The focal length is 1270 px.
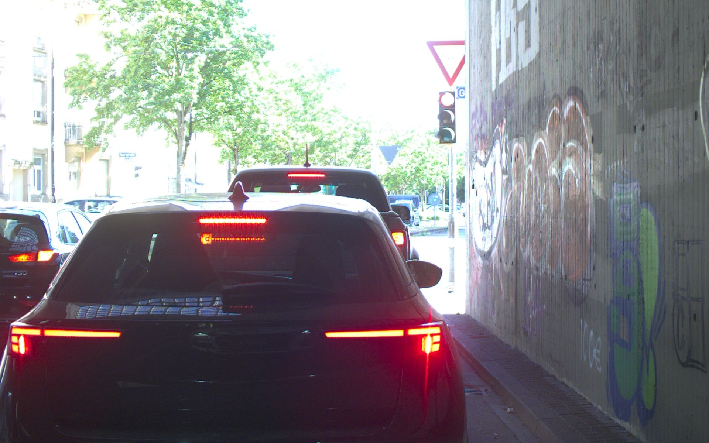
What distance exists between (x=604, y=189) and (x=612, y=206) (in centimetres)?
23

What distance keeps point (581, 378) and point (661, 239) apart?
2591 mm

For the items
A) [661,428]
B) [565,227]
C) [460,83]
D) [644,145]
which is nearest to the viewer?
[661,428]

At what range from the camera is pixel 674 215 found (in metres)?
6.85

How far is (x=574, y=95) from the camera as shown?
9.59 meters

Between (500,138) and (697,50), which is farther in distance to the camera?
(500,138)

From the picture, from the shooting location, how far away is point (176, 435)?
4.23 metres

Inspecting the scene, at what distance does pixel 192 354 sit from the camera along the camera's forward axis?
14.0ft

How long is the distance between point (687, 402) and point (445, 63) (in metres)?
13.2

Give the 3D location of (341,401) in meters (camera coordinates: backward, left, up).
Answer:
(-4.34, 0.04, -0.63)

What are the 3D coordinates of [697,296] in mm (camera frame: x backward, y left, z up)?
(-6424, -1754, -404)

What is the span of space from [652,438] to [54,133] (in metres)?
54.7

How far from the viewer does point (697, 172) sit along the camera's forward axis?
255 inches

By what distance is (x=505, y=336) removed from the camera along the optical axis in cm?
1329

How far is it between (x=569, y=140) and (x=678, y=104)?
3099mm

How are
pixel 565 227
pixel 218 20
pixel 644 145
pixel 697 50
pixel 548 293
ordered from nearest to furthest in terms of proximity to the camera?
1. pixel 697 50
2. pixel 644 145
3. pixel 565 227
4. pixel 548 293
5. pixel 218 20

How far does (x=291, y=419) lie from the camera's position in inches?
169

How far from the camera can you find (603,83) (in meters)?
8.63

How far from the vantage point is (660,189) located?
7.16 m

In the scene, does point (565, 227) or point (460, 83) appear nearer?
point (565, 227)

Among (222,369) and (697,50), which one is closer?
(222,369)

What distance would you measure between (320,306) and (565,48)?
6.04m

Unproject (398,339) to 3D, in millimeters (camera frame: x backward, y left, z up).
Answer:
(-4394, -163, -423)
